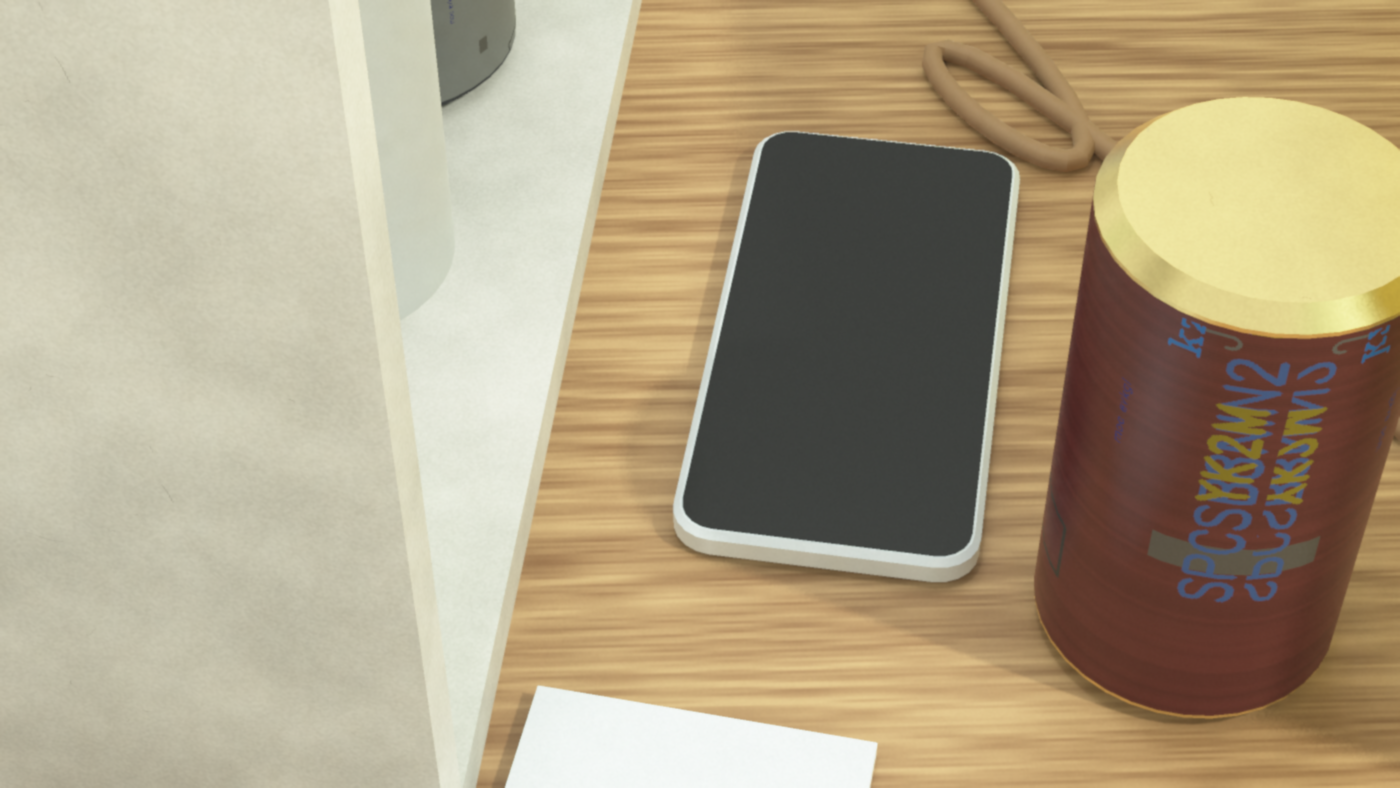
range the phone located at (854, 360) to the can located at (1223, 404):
14.8 centimeters
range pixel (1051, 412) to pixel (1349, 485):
12.1 centimeters
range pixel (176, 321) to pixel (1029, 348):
27.3 centimeters
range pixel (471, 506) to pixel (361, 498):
14.0 centimeters
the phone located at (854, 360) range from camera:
57.0 centimeters
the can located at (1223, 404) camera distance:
43.4 centimeters
